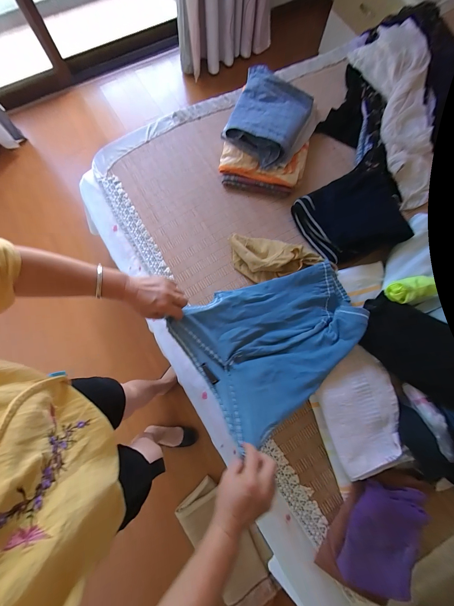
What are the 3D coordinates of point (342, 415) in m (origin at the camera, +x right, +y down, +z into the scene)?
(0.272, 0.265, 0.571)

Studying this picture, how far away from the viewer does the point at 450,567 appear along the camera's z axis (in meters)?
0.58

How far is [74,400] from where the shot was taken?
35.6 centimetres

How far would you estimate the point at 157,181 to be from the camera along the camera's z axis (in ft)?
2.58

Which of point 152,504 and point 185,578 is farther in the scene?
point 152,504

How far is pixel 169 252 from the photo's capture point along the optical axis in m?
0.73

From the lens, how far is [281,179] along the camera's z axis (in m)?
0.76

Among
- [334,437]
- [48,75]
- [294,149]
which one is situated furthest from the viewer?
[48,75]

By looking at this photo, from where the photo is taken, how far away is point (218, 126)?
0.84 meters

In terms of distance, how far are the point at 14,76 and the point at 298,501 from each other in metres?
2.92

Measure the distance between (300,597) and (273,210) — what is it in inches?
42.39

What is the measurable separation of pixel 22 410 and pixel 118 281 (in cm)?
22.2

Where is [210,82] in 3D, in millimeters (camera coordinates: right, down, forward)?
(-114, -1517, 1674)

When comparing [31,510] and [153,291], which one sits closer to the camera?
[31,510]

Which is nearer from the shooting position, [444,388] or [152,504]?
[444,388]

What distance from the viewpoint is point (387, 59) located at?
0.92 metres

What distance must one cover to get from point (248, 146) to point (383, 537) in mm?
1062

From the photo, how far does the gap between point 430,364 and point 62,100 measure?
7.607 ft

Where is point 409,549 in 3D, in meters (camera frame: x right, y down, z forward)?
(0.393, 0.531, 0.524)

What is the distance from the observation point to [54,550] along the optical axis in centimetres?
20.5

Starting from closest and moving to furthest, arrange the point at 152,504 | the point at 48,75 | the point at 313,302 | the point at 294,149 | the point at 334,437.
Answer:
the point at 334,437
the point at 313,302
the point at 294,149
the point at 152,504
the point at 48,75

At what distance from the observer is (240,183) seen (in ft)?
2.53

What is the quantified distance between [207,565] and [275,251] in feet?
2.09
